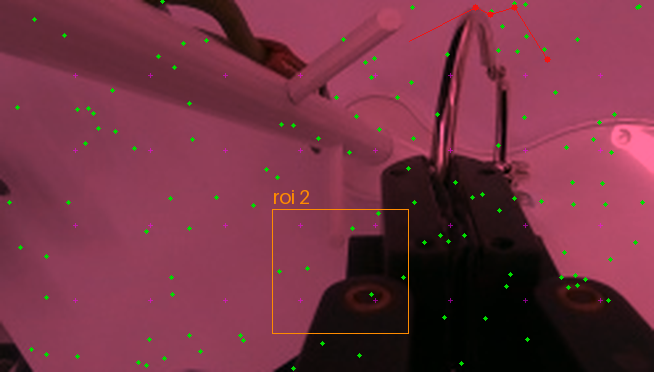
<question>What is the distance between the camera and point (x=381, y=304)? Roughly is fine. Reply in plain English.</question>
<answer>Around 7 centimetres.</answer>
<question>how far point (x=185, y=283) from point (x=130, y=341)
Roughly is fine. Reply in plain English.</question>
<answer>Just about 6 centimetres.</answer>
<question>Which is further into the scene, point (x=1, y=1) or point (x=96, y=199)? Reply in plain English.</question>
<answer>Point (x=96, y=199) is farther.</answer>
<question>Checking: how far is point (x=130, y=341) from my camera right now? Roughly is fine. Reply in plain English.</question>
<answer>Roughly 38 centimetres from the viewpoint.</answer>
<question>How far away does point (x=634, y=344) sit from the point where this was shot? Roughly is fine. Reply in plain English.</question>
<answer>Approximately 6 centimetres.</answer>
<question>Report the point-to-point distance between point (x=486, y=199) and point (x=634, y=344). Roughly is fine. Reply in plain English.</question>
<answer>~4 centimetres</answer>
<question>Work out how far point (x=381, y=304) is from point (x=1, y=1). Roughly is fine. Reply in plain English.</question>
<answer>8 centimetres or so.</answer>
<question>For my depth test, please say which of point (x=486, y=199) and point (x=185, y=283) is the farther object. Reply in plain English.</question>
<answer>The farther one is point (x=185, y=283).</answer>
